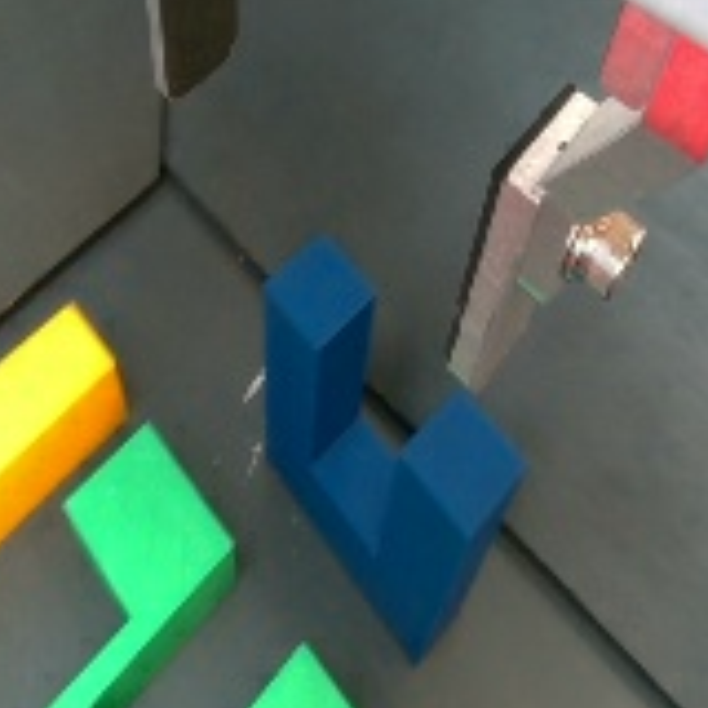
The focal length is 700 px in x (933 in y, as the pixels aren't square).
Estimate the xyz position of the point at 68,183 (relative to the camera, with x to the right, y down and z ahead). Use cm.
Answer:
(-15.8, -7.1, 36.8)

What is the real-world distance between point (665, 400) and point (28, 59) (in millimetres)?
333

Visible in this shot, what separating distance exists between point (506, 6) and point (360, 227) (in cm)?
10.3

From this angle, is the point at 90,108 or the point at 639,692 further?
the point at 90,108

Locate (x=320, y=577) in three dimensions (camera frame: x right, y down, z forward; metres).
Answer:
(-0.016, 0.075, 0.314)

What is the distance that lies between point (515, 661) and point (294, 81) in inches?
9.45

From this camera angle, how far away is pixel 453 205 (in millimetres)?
335

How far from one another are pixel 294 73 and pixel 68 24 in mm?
127

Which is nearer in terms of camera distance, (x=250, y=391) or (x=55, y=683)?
(x=55, y=683)

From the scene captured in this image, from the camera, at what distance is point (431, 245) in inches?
13.33

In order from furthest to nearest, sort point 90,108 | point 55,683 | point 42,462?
point 90,108 → point 42,462 → point 55,683

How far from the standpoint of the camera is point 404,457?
0.23 metres

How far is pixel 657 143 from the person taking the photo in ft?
0.31

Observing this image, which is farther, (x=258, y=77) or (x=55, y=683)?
(x=258, y=77)

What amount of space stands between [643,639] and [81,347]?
10.29 inches

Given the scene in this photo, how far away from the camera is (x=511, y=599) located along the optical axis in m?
0.32

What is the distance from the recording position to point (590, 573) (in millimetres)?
311

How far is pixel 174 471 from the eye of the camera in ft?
0.97

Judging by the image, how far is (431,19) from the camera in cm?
33.9

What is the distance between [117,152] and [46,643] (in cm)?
20.5

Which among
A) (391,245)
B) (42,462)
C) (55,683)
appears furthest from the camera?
(391,245)

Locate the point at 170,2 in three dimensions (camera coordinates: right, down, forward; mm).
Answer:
(-34, -49, 124)

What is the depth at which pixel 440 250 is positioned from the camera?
33.7cm
